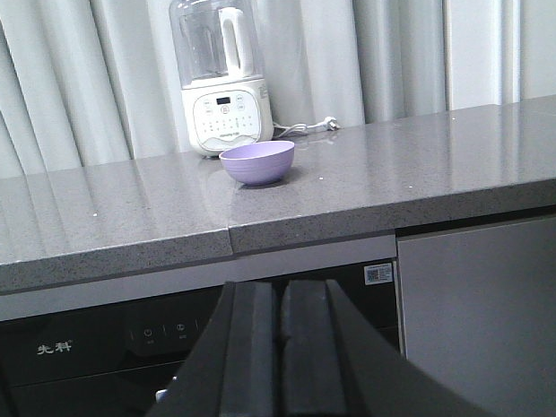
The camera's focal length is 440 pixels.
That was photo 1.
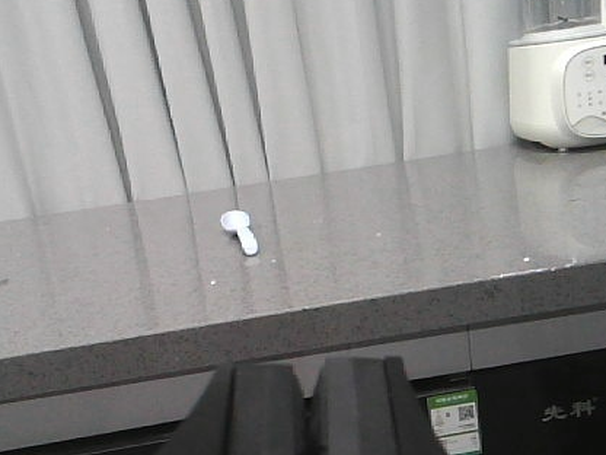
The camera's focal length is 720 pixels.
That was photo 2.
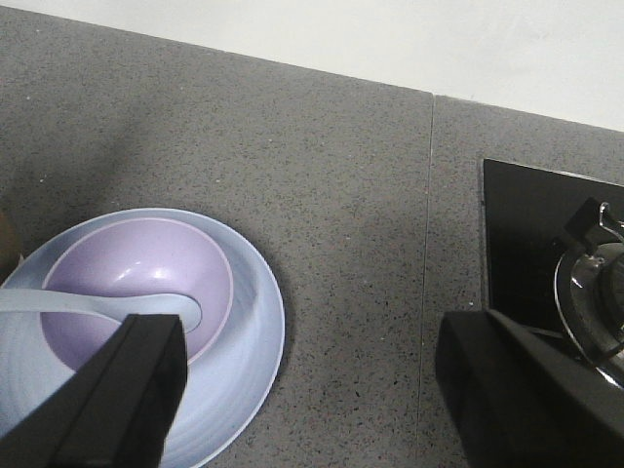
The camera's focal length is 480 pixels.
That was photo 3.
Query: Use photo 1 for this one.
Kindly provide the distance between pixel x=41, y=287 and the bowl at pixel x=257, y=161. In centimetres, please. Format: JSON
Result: {"value_cm": 35.6}
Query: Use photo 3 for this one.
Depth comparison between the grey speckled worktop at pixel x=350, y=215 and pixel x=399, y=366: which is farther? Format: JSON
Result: {"value": "grey speckled worktop at pixel x=350, y=215"}
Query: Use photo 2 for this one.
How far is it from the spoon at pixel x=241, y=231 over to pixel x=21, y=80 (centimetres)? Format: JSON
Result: {"value_cm": 58.7}
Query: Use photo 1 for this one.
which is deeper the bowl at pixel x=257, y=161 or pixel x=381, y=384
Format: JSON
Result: {"value": "bowl at pixel x=257, y=161"}
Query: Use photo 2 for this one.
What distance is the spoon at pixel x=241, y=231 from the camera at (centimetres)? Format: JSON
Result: {"value_cm": 84.3}
